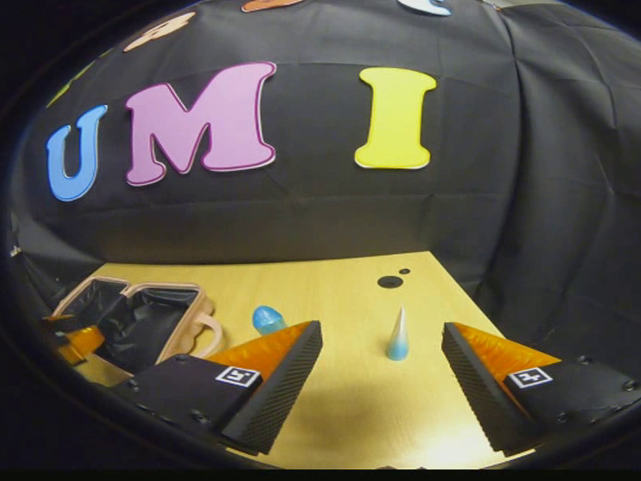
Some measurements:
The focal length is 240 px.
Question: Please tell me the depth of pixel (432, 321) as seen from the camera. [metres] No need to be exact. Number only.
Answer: 0.36

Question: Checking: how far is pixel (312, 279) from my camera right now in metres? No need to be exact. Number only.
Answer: 0.53

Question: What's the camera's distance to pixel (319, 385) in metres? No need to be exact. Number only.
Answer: 0.26

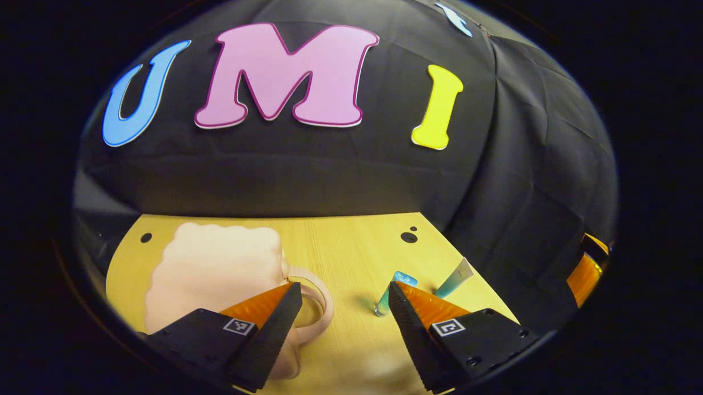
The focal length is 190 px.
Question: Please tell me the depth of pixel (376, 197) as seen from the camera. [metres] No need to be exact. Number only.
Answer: 0.59

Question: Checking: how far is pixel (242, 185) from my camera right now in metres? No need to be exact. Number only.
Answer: 0.41

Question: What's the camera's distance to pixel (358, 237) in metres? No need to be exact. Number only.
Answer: 0.54

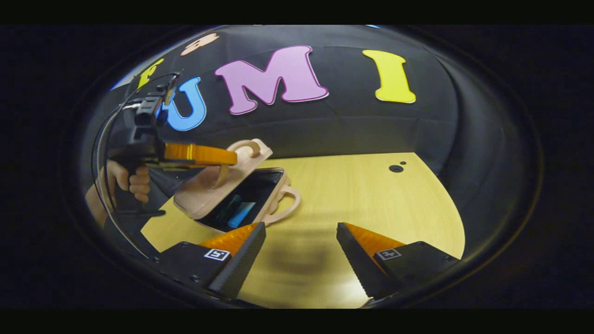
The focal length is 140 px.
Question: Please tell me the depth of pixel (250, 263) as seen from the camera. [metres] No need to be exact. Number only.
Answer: 0.09

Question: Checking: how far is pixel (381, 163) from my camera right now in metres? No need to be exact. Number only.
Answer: 0.47

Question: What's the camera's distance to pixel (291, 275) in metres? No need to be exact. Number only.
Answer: 0.21

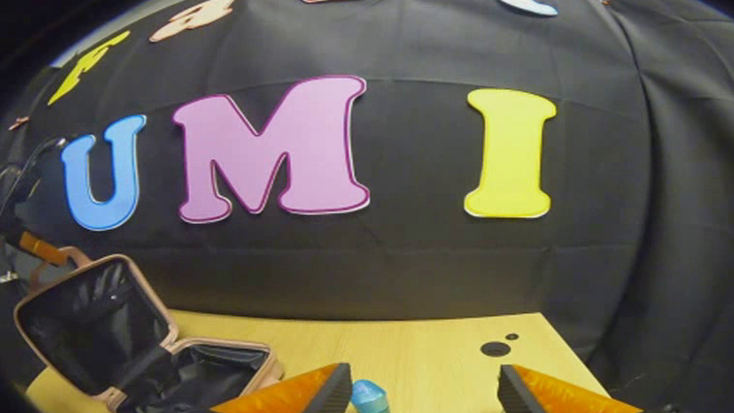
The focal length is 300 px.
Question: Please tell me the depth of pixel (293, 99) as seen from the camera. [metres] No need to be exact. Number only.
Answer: 0.44

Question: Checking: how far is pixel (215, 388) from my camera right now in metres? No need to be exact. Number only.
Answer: 0.35

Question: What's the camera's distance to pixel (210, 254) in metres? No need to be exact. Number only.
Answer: 0.53

